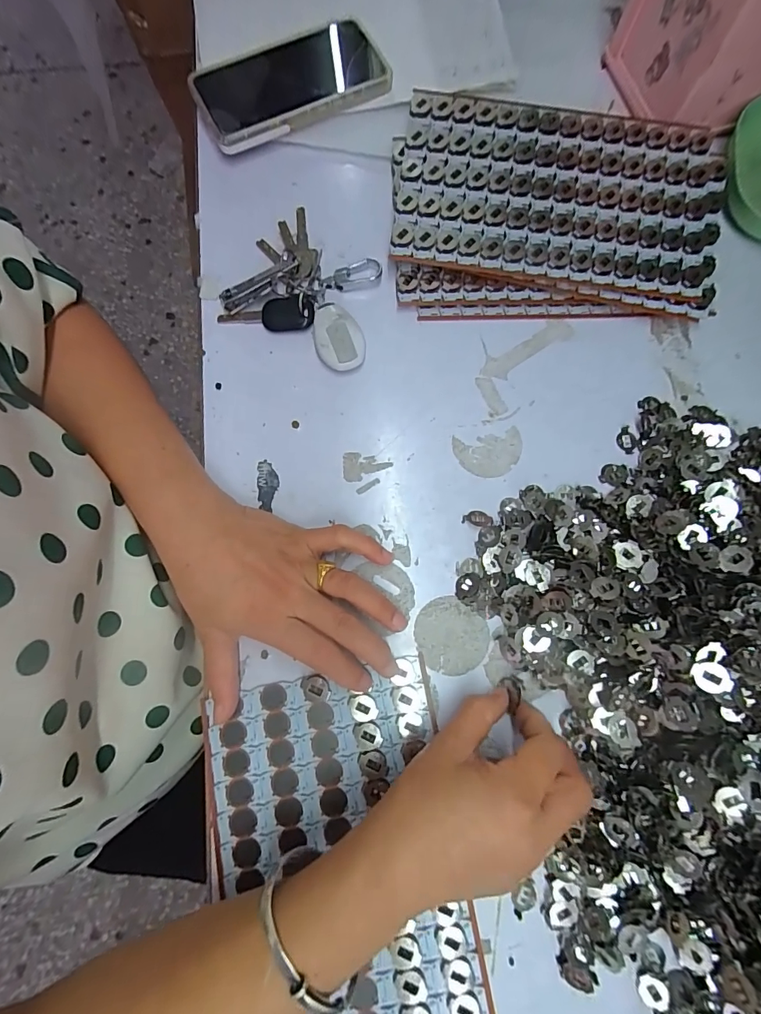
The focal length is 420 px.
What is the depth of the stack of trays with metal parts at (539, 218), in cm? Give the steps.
Opposite edges: (392, 203), (724, 203)
Real size ≈ 27.9 cm
Size in the image = 724 - 392 = 332 px
Depth = focal length · real size / size in the image = 420 · 27.9 / 332 = 35.3 cm
